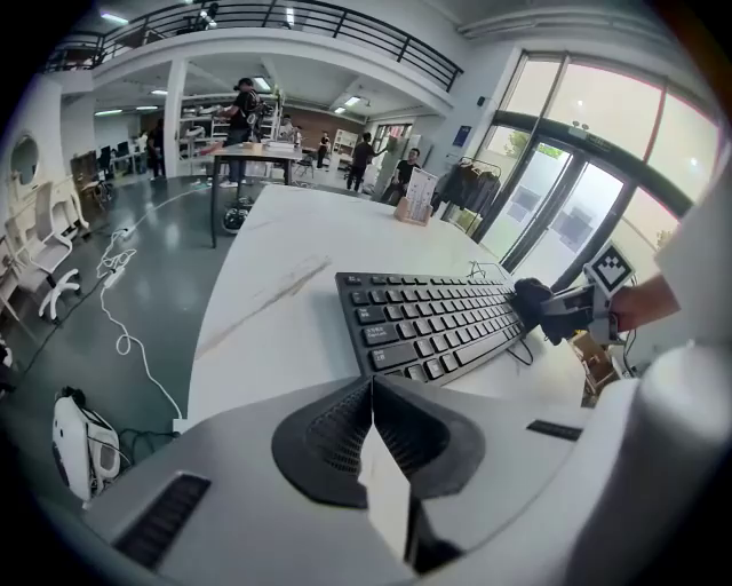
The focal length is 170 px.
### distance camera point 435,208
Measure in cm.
305.0 cm.

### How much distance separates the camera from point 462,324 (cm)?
17.8 cm.

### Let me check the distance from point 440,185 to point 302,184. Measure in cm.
258.8 cm.

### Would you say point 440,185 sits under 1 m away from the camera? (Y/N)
N.

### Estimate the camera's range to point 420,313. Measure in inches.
6.7 in.

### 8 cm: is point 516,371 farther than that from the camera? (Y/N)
Y.

